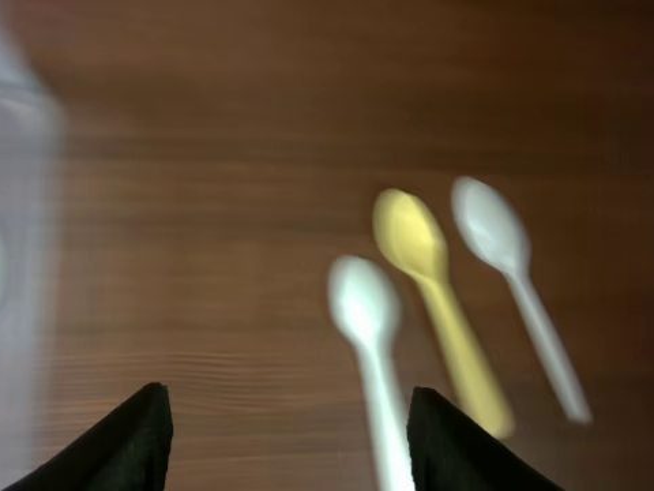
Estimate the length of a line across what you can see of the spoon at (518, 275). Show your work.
Physical size ≈ 15.0 cm
Opposite edges: (461, 177), (577, 376)
Apparent size = √((577 - 461)² + (376 - 177)²) = 230 px
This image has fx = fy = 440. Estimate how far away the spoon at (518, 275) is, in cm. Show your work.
Depth = focal length · physical size / apparent size = 440 · 15.0 / 230 = 28.7 cm
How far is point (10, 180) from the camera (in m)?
0.243
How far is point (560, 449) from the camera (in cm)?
27.8
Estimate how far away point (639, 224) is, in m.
0.302
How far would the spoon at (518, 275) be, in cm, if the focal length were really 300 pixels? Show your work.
Depth = focal length · physical size / apparent size = 300 · 15.0 / 230 = 19.6 cm
